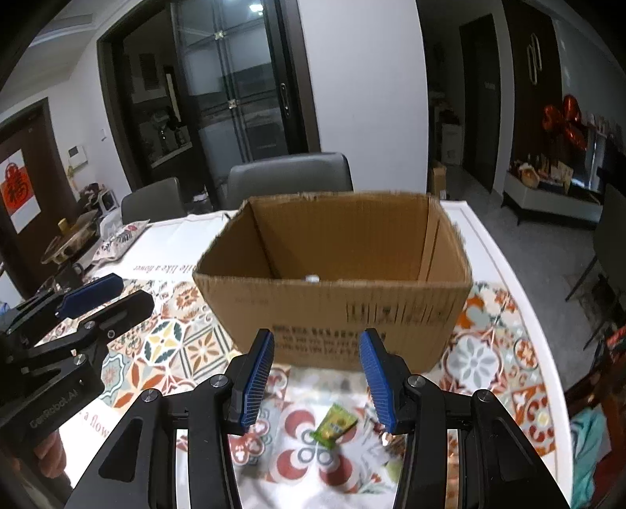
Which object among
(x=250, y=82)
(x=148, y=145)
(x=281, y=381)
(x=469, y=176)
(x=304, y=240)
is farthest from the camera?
(x=469, y=176)

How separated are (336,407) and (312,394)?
0.034 meters

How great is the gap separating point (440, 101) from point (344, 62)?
2.770 metres

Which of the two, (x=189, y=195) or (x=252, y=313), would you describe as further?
(x=189, y=195)

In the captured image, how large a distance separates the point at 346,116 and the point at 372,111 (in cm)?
13.6

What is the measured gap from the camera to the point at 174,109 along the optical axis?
97.51 inches

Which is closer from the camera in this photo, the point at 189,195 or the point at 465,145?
the point at 189,195

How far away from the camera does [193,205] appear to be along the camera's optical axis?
2.154 meters

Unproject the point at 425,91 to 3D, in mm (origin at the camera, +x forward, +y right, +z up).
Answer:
(937, 560, 838)

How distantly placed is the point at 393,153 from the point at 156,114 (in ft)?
8.970

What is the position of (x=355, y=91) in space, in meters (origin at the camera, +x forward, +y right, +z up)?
(1.014, 0.205, 0.822)

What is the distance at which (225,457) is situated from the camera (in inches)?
1.78

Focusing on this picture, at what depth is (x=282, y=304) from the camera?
186mm

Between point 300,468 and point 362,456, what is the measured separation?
0.063m

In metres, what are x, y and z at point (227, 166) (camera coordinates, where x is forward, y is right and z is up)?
(1.500, -0.572, 0.596)

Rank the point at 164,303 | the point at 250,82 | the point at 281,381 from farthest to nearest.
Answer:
the point at 250,82 → the point at 164,303 → the point at 281,381

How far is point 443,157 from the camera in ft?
9.330

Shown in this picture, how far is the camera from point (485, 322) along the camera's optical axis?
0.868 ft

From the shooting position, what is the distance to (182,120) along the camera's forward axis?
2.748 metres

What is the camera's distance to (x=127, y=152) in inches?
54.50

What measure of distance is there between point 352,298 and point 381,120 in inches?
47.85

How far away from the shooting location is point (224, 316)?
0.221 metres

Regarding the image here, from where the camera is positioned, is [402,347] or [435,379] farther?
[435,379]
